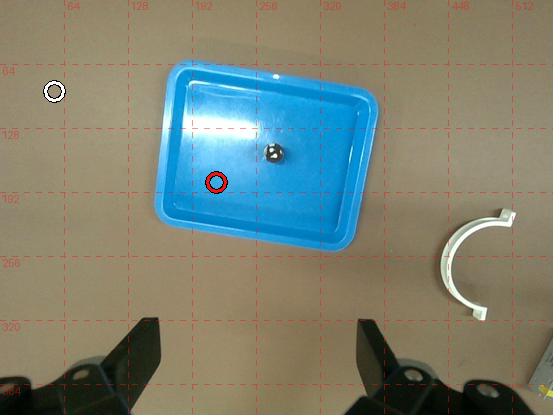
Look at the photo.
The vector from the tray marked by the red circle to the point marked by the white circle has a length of 30.3 centimetres.
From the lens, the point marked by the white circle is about 54.6 centimetres away.
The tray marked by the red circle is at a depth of 56.9 centimetres.
